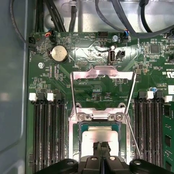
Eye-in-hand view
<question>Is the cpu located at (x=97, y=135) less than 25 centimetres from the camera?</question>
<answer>Yes</answer>
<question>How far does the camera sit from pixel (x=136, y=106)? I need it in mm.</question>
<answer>176 millimetres</answer>
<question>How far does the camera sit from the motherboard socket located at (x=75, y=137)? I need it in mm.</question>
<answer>175 millimetres</answer>
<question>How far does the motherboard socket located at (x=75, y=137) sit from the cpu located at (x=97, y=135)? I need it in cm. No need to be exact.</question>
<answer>3 centimetres</answer>
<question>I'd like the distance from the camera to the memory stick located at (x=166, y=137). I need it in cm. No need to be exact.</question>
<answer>16 centimetres</answer>
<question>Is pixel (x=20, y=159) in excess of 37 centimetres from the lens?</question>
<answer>No</answer>
